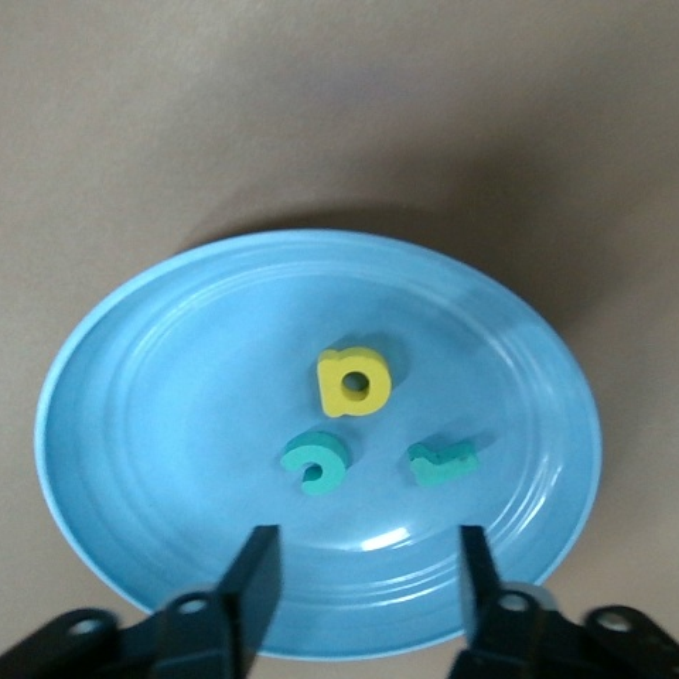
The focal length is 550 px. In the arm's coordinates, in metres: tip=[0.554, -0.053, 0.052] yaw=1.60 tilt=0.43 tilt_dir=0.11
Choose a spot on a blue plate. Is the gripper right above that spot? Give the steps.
Blue plate: at (180, 389)
Spot straight below the gripper: (370, 440)
Offset right in the image ~ -0.065 m
Offset up in the image ~ 0.028 m
Image right, in the arm's axes = (cos(yaw), sin(yaw)) = (cos(1.60), sin(1.60)) = (-0.029, 1.000)
Image up, in the arm's axes = (-sin(yaw), cos(yaw)) = (-1.000, -0.029)
Move = offset right * image right + offset up * image up = -0.065 * (-0.029, 1.000) + 0.028 * (-1.000, -0.029) = (-0.026, -0.066) m
Goal = tip + move = (0.554, -0.053) + (-0.026, -0.066) = (0.528, -0.119) m
Distance to move = sqrt((-0.026)**2 + (-0.066)**2) = 0.071 m
Lined up (within 0.02 m)? 0.071 >= 0.02, so no
